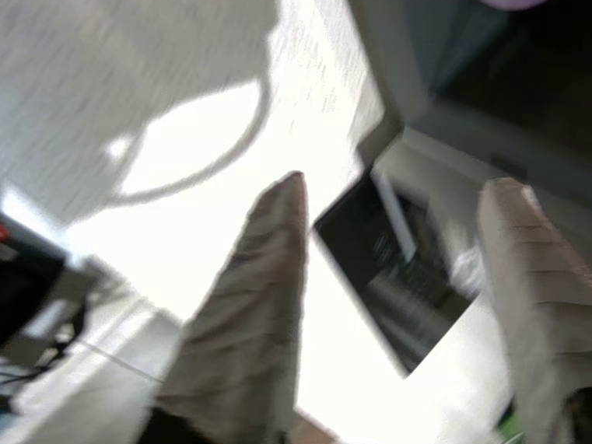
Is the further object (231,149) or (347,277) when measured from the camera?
(347,277)

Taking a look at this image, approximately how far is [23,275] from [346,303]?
70.7 cm

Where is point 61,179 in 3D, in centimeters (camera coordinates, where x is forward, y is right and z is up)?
(24.5, -10.7, 2.0)

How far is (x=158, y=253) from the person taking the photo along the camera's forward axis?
0.295 meters

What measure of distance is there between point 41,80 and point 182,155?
7.4 cm

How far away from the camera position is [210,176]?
29.2cm

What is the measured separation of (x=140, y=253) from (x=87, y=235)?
1.28 inches

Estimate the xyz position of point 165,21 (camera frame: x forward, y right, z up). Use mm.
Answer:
(239, -59, 92)

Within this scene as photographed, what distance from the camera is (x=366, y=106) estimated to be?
34.0 cm

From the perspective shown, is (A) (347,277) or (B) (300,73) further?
(A) (347,277)

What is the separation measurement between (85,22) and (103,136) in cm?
5.1

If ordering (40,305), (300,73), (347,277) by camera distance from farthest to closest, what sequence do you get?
(40,305) → (347,277) → (300,73)

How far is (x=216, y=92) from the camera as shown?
271 millimetres

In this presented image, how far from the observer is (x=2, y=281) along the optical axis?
0.902m

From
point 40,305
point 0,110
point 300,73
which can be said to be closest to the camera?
point 0,110

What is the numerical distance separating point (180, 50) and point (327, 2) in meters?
0.091

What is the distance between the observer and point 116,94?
0.241 metres

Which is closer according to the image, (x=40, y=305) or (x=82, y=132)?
(x=82, y=132)

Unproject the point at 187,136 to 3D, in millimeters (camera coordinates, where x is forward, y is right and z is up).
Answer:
(273, -56, 45)

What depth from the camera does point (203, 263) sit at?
0.318 m

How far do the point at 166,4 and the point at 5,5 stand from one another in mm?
63

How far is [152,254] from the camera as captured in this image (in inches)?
11.55

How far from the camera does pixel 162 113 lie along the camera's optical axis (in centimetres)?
25.9
